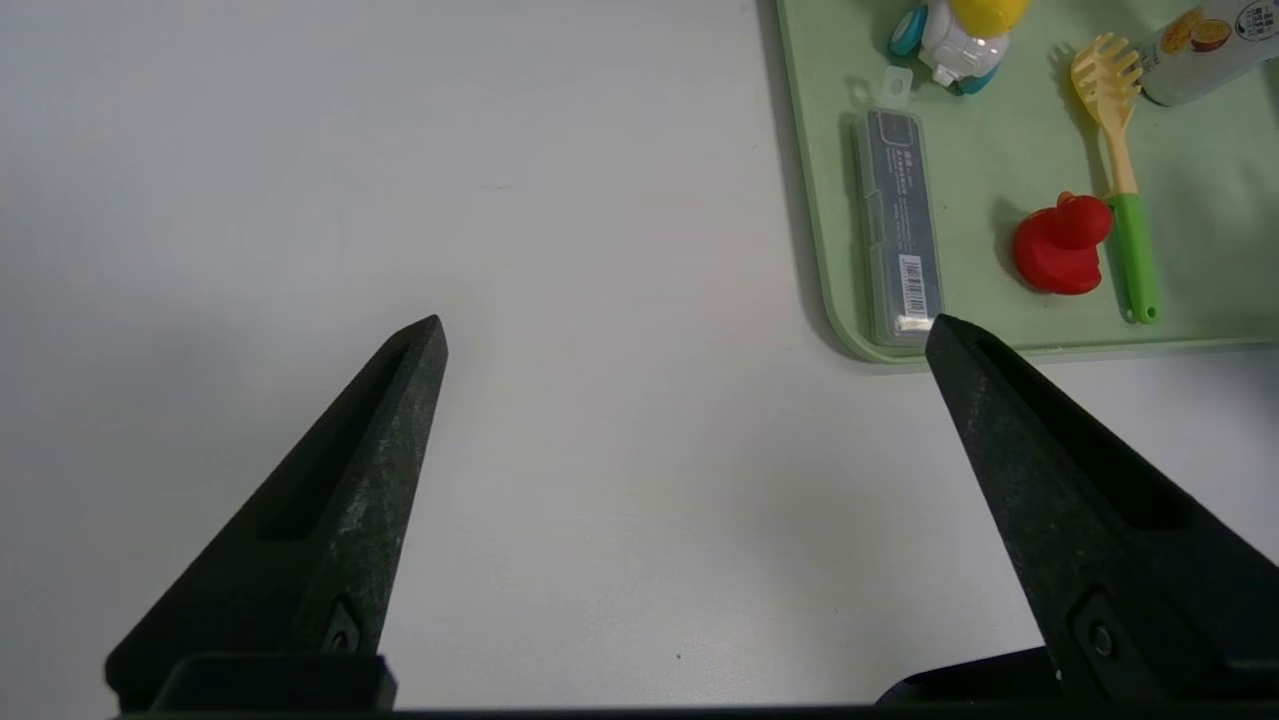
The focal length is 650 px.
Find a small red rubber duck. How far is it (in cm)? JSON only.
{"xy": [1059, 238], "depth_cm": 33.5}
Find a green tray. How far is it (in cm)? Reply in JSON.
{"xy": [1010, 138], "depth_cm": 37.2}
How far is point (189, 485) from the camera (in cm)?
24.0
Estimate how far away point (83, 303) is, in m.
0.24
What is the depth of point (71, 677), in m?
0.22
